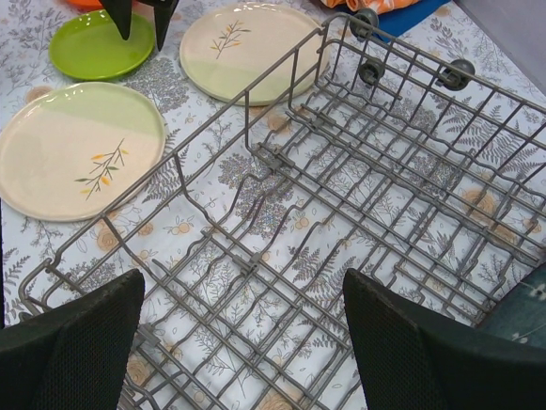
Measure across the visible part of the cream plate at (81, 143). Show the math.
Physical size ≈ 20.9 cm
Opposite edges: (9, 204), (139, 93)
Apparent size = sqrt((139 - 9)^2 + (204 - 93)^2) = 171 px
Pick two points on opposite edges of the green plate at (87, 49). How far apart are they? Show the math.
Physical size ≈ 15.1 cm
Opposite edges: (50, 45), (153, 45)
Apparent size = 153 - 50 = 103 px
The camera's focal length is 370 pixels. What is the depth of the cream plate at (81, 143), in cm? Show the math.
Distance = focal length * physical size / apparent size = 370 * 20.9 / 171 = 45.2 cm
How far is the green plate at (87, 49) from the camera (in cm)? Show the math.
Distance = focal length * physical size / apparent size = 370 * 15.1 / 103 = 54.2 cm
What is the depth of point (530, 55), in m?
0.51
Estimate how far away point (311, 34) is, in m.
0.40
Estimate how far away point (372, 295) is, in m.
0.11
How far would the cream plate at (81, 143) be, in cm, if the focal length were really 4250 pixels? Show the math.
Distance = focal length * physical size / apparent size = 4250 * 20.9 / 171 = 519.4 cm
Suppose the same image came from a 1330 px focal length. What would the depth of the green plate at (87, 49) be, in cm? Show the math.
Distance = focal length * physical size / apparent size = 1330 * 15.1 / 103 = 195.0 cm
